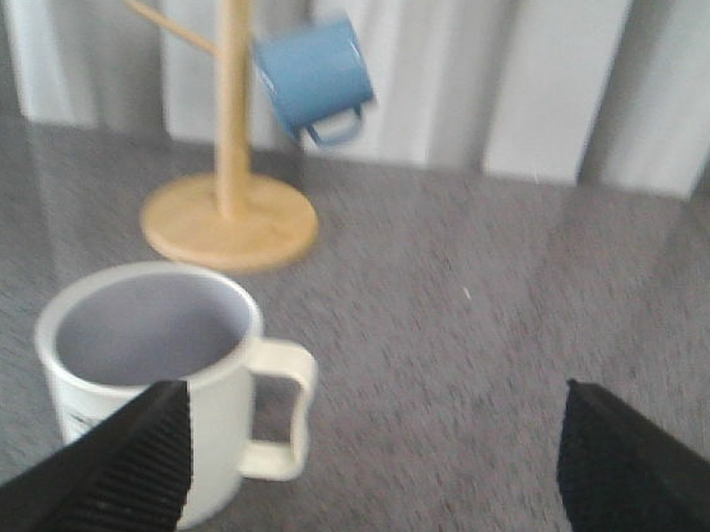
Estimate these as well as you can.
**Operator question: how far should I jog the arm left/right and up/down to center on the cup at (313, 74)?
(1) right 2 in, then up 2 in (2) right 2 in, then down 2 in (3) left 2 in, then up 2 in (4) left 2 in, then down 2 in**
3

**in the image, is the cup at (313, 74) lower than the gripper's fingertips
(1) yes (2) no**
2

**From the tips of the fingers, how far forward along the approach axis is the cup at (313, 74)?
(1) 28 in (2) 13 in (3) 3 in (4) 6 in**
2

